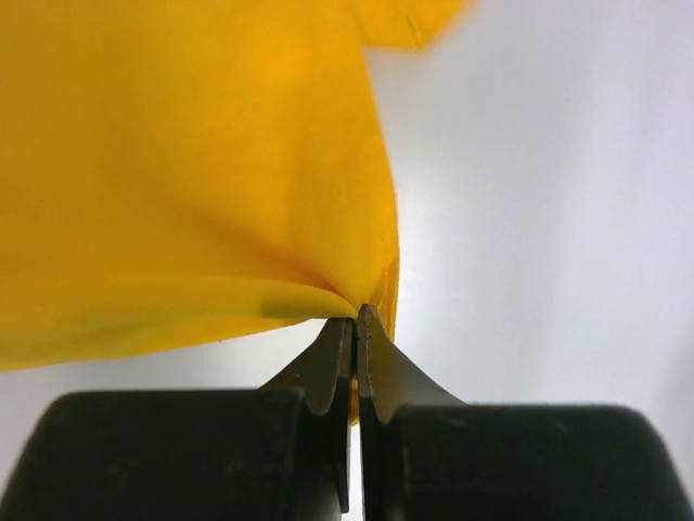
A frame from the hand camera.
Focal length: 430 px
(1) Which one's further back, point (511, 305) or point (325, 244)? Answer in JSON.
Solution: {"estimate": "point (511, 305)"}
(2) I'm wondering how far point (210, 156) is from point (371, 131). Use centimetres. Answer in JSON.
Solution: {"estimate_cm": 6.4}
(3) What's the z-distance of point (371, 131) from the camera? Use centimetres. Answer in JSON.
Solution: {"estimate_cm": 17.2}
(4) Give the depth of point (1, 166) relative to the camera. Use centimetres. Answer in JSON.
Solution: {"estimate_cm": 14.4}
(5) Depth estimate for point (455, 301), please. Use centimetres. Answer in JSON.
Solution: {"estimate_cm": 21.8}
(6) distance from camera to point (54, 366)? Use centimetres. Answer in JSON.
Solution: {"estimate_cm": 17.5}
